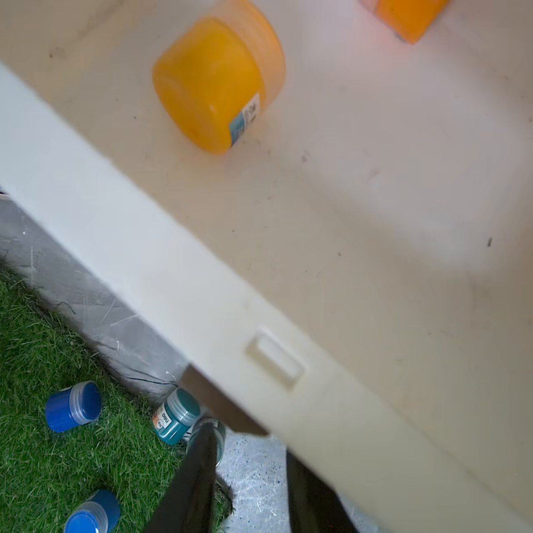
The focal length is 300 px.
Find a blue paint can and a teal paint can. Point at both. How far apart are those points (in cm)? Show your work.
Blue paint can: at (73, 407), depth ≈ 26.8 cm
Teal paint can: at (179, 411), depth ≈ 28.4 cm
Gap in the image plane ≈ 9.3 cm
Depth gap = 28.4 - 26.8 = 1.6 cm
Distance = √(gap in the image plane² + depth gap²) = √(9.3² + 1.6²) = 9.4 cm
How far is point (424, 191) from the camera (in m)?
0.139
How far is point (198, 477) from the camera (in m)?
0.069
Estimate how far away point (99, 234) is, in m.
0.057
